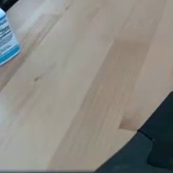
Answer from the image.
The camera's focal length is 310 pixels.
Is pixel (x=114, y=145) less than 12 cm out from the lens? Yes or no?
no
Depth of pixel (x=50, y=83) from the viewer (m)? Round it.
~0.36 m
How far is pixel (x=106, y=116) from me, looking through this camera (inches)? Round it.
~12 in
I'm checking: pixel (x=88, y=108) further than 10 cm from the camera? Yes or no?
yes
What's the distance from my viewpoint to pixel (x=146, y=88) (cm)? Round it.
~32 cm
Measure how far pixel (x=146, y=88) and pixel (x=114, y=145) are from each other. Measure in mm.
~74 mm
